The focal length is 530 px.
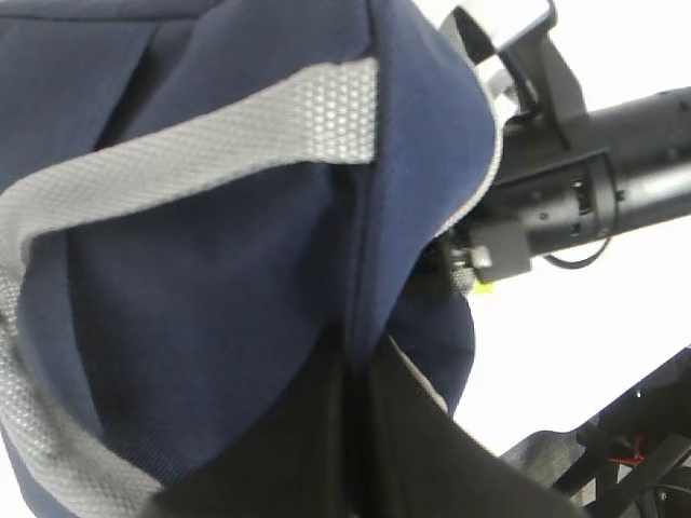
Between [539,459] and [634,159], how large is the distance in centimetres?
151.8

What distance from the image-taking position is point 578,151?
0.696ft

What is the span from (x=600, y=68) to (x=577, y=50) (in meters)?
0.032

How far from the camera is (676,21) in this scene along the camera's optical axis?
1.630 ft

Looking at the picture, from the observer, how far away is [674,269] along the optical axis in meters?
0.521

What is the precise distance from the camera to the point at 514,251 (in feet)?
0.702

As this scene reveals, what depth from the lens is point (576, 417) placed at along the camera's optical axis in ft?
1.544

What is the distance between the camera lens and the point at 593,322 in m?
0.469

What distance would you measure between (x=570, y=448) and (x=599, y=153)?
1.601 m

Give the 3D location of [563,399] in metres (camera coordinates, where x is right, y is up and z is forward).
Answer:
(0.186, -0.136, 0.459)

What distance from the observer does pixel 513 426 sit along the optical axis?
0.432 metres

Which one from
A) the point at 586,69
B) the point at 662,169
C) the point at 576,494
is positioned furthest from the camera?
the point at 576,494

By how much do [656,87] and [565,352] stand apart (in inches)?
10.05

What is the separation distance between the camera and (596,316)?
471 mm

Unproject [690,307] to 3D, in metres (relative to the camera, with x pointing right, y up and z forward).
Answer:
(0.348, -0.066, 0.541)

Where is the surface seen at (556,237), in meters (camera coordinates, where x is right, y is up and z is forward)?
(0.088, 0.001, 0.223)

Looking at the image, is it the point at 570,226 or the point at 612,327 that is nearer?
the point at 570,226

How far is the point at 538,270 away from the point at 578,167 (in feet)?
0.764

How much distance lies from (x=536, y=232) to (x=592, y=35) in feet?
1.000

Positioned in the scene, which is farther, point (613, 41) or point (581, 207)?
point (613, 41)

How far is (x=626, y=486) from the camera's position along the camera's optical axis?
1.643ft

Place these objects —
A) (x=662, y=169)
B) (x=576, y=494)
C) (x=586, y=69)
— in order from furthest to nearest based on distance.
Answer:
(x=576, y=494)
(x=586, y=69)
(x=662, y=169)

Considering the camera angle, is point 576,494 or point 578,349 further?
point 576,494
